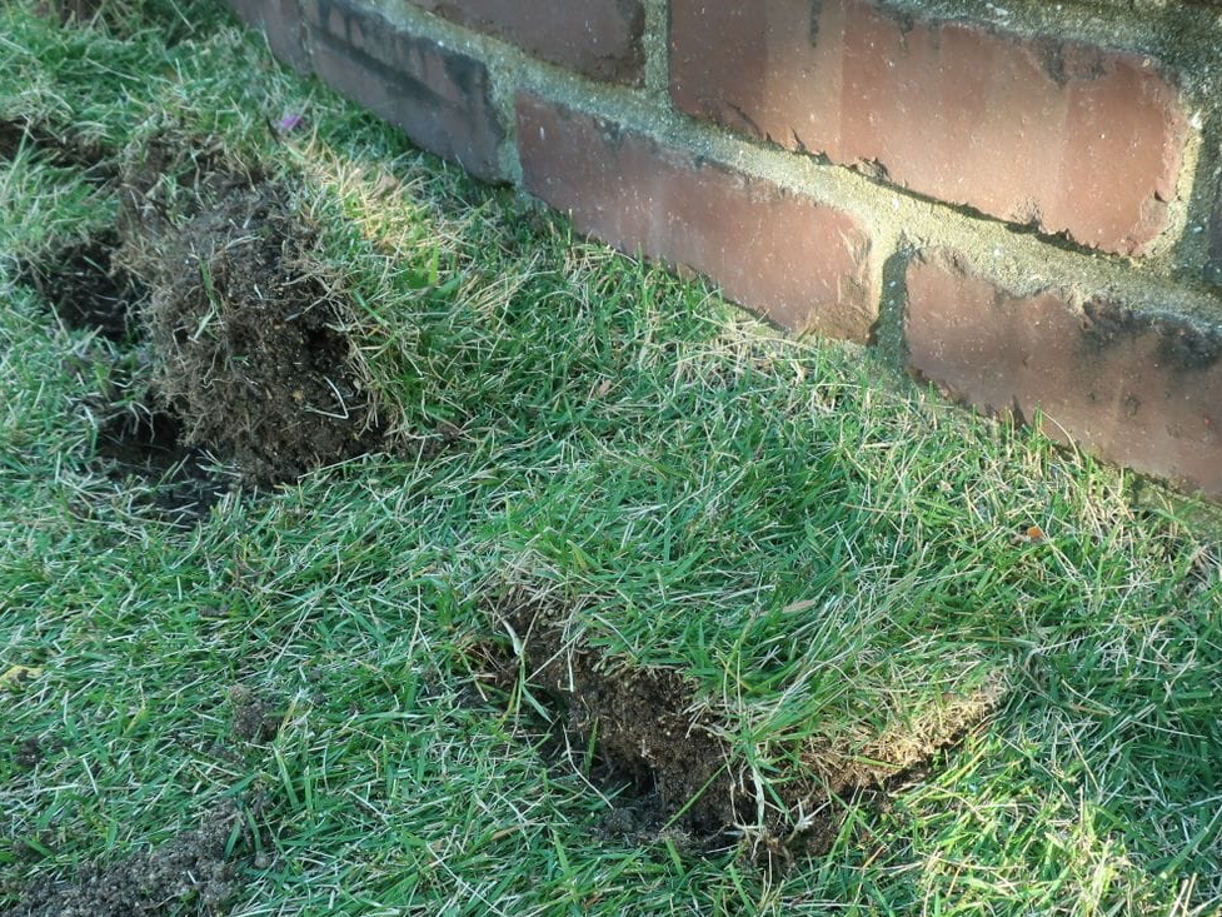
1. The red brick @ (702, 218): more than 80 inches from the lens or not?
no
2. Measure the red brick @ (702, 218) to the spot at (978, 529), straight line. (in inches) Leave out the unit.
8.3
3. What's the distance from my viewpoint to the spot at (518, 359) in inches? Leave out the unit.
36.2
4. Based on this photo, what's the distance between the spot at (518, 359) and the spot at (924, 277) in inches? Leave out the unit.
7.4
